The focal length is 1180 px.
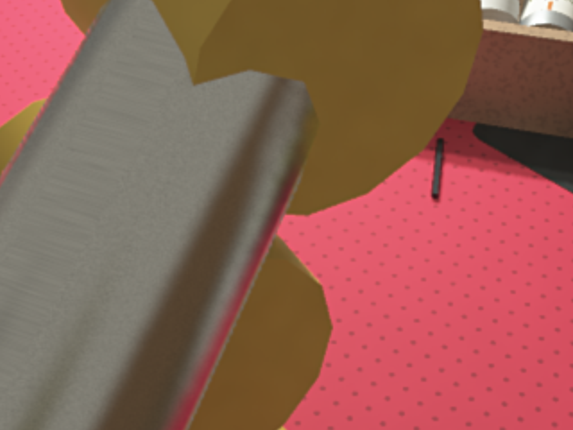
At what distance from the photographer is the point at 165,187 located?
12.88 inches

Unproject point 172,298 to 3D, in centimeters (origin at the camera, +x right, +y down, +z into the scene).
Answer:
(-3.1, 2.3, 32.1)

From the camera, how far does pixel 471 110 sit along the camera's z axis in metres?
0.817

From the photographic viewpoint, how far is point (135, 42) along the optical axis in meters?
0.348

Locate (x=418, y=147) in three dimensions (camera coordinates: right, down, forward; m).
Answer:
(0.045, -0.023, 0.407)

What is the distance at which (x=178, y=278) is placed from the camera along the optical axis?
1.060ft

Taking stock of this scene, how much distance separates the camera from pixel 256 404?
1.453 feet

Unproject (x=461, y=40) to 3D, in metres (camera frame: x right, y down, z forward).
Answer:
(0.057, -0.057, 0.387)

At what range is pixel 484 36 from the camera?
0.779m

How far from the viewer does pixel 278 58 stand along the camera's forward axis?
35.1cm

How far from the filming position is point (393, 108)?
389mm

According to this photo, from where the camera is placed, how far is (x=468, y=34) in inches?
15.26
